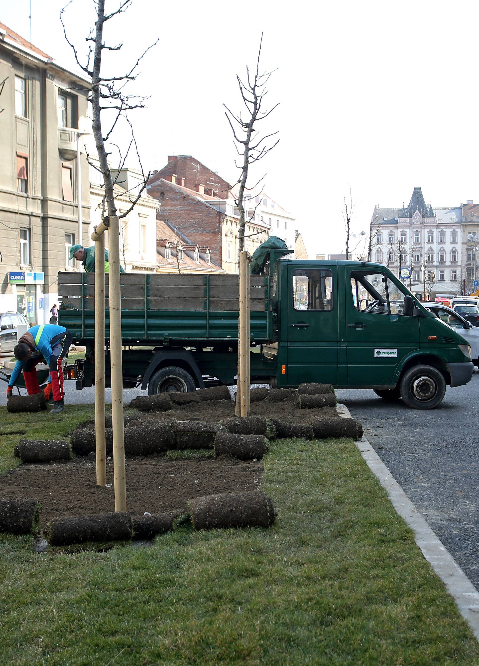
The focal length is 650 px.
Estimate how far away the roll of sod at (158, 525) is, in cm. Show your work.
Endpoints: (131, 518), (184, 513)
Real size: about 35.4 cm
Apparent size = sqrt((184 - 131)^2 + (518 - 513)^2) = 53 px
Depth = focal length * real size / apparent size = 650 * 35.4 / 53 = 434.2 cm
